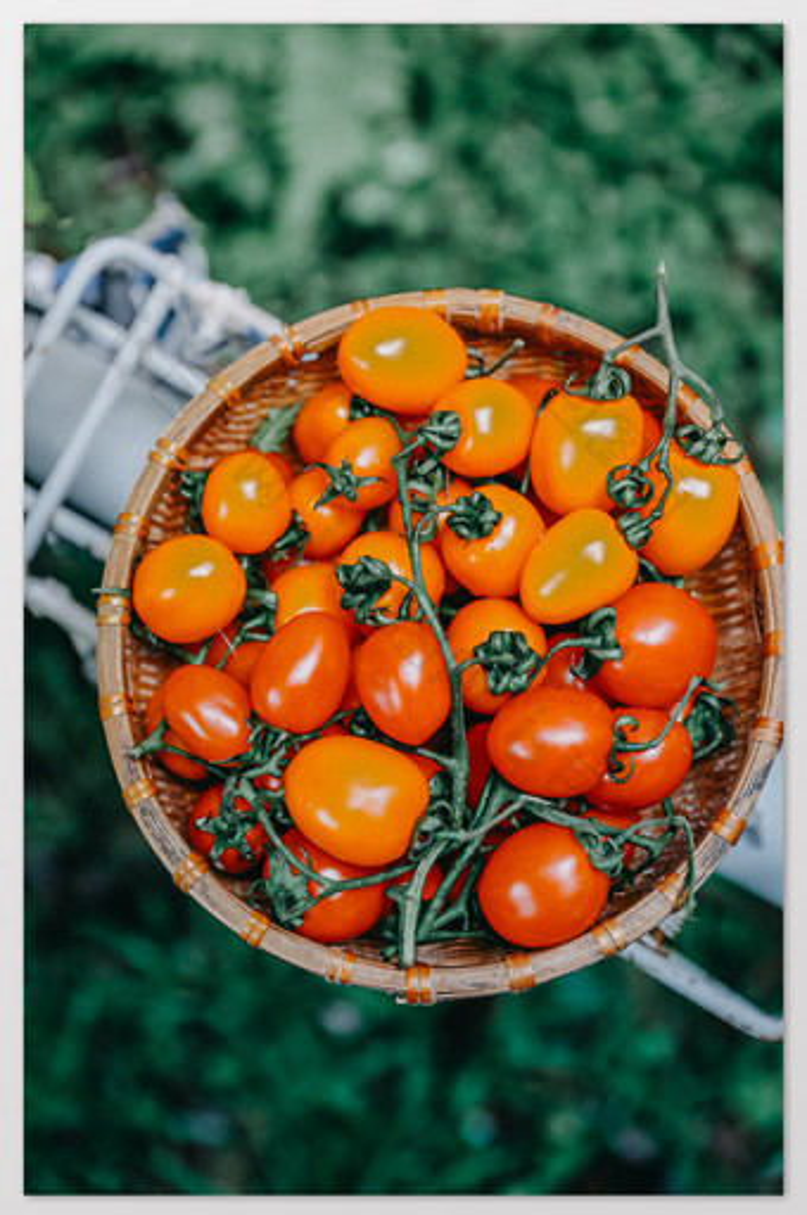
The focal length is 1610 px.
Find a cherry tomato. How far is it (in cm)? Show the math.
Location: (357, 798)
Edges: (288, 767), (414, 824)
Size in the image = √((414 − 288)² + (824 − 767)²) = 138 px
True size ≈ 4.1 cm
Distance from the camera = focal length × true size ÷ size in the image = 1610 × 4.1 ÷ 138 = 47.8 cm
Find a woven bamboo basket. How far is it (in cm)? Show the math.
Location: (717, 589)
Edges: (148, 461), (739, 831)
Size in the image = √((739 − 148)² + (831 − 461)²) = 697 px
True size ≈ 22.5 cm
Distance from the camera = focal length × true size ÷ size in the image = 1610 × 22.5 ÷ 697 = 52.0 cm
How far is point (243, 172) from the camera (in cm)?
57.0
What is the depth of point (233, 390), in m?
0.53
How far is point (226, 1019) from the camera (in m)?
0.57
